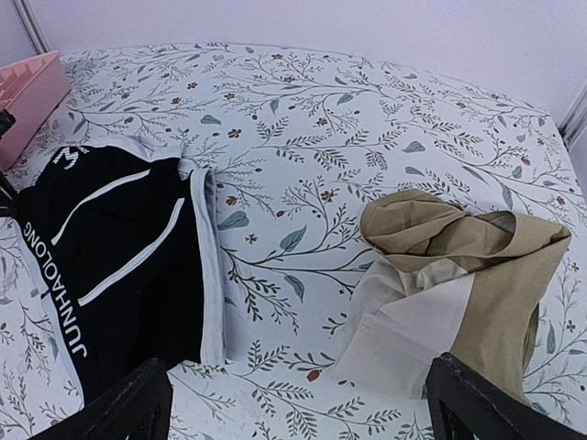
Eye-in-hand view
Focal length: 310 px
How far does the spot at pixel (312, 241) lie from the point of view of this shot? A rough figure will do. Spell it out. Answer: Twenty-nine centimetres
Estimate how far from the lens the spot at pixel (67, 26) is. A rough figure will do. Spell it out. Answer: Forty-nine centimetres
Can you measure the spot at pixel (67, 26) to the spot at pixel (374, 83)? A rough figure will do. Spell it out. Answer: Seventy centimetres
What distance separates the spot at pixel (312, 241) from the spot at pixel (545, 105)? A rough figure will do. Spell it out. Answer: Fifty centimetres
does the camera sit more than 14 centimetres from the spot at pixel (439, 187)
Answer yes or no. Answer: Yes
How far off is the spot at pixel (551, 149) from whoever took this picture? A rough figure will do. Spell it out. Answer: Thirty-six centimetres
Do you think the spot at pixel (363, 212) or the spot at pixel (545, 105) is closer to the camera? Answer: The spot at pixel (363, 212)
How far away from the viewer does the spot at pixel (374, 83) sit? A rough figure will do. Spell it out. Answer: Forty-two centimetres
